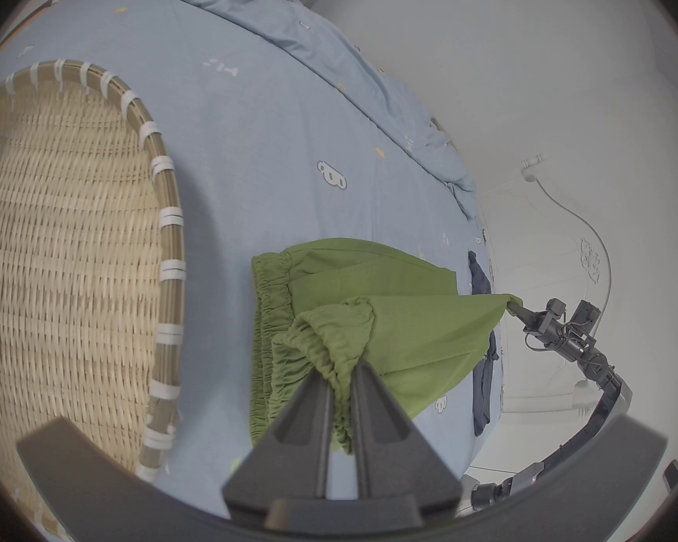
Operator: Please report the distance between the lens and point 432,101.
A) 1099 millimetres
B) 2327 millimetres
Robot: A)
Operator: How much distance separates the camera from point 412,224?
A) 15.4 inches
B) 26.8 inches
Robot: A)
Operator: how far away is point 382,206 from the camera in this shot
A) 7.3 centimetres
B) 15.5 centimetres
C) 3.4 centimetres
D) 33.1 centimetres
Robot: D)
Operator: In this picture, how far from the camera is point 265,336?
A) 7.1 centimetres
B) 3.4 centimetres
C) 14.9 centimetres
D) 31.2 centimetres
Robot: C)
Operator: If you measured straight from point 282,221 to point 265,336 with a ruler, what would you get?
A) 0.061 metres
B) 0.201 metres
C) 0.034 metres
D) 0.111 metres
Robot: D)
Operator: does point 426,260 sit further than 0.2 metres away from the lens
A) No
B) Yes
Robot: B)
